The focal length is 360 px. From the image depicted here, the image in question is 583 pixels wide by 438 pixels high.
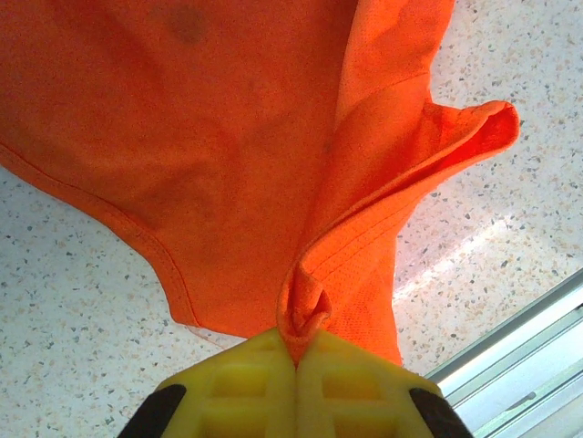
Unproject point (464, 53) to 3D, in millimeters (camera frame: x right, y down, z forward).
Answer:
(103, -98, 210)

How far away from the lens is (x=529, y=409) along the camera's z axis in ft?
0.732

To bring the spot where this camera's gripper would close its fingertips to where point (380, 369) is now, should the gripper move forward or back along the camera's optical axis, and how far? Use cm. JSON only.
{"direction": "back", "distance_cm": 2.4}

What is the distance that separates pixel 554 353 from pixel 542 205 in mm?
94

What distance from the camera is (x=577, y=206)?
8.57 inches

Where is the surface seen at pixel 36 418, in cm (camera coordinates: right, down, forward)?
(-15.0, 11.8, 20.8)

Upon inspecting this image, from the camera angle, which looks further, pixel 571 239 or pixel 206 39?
pixel 571 239

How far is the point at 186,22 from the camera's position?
194mm

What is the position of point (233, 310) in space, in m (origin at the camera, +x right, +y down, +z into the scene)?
(-0.033, 0.052, 0.200)

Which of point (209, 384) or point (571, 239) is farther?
point (571, 239)

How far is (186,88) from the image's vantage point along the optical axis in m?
0.197

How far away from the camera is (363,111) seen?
0.163 metres

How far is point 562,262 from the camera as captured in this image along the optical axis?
21.9cm

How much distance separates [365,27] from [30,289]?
23.3 cm

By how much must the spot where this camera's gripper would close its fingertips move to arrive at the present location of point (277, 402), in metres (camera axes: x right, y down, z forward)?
(-0.004, -0.003, -0.034)

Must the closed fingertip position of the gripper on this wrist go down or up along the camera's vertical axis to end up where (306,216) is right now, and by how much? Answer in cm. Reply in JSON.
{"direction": "up", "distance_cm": 3.5}

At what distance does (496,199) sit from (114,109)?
0.229m

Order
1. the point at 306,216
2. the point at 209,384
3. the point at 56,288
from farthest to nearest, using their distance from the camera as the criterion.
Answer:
the point at 56,288 > the point at 306,216 > the point at 209,384

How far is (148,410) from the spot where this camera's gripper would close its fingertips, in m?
0.043

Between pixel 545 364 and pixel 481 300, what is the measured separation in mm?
60

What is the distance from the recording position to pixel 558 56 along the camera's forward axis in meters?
0.212

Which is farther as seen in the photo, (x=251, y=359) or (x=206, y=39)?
(x=206, y=39)

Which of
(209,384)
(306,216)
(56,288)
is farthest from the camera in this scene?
(56,288)

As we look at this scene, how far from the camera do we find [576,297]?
0.723 ft

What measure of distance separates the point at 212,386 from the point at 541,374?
24.3 cm

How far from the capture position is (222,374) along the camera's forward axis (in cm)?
7.0

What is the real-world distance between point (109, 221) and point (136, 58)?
3.59 inches
